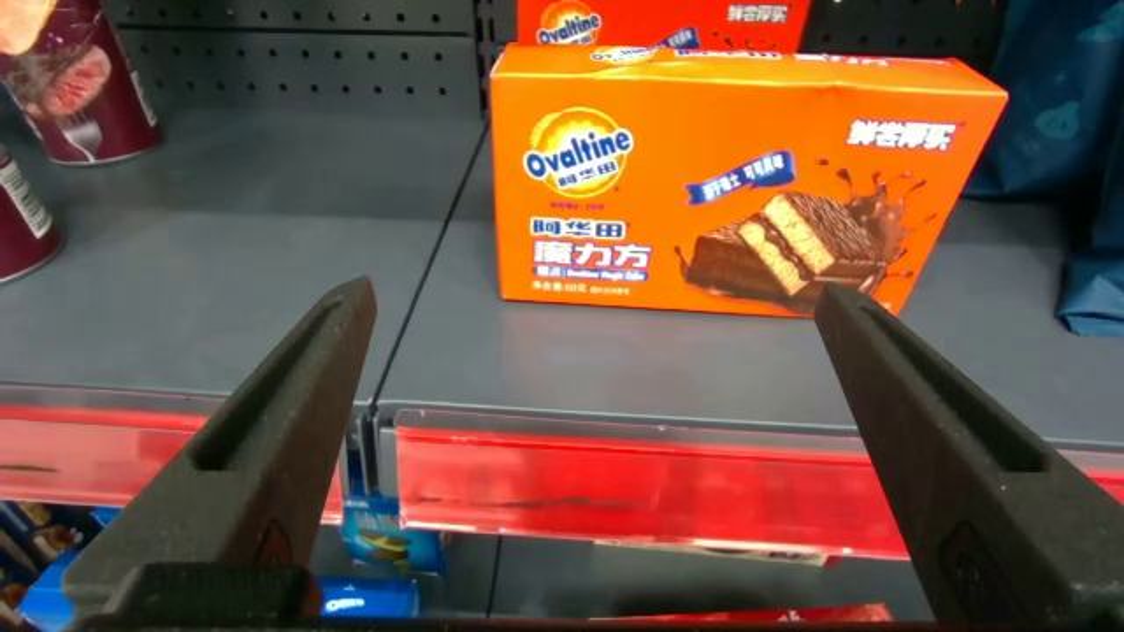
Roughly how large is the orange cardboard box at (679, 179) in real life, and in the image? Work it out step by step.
Real span ≈ 18.9 cm
Endpoints: (495, 172), (960, 192)
Span in the image = √((960 - 495)² + (192 - 172)²) = 465 px
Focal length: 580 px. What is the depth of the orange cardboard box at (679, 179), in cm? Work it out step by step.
Depth = focal length × real span / span in the image = 580 × 18.9 / 465 = 23.6 cm
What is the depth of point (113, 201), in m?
0.34
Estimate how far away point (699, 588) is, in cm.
60.0
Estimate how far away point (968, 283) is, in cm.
29.8
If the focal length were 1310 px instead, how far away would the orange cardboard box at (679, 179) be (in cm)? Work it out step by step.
Depth = focal length × real span / span in the image = 1310 × 18.9 / 465 = 53.2 cm
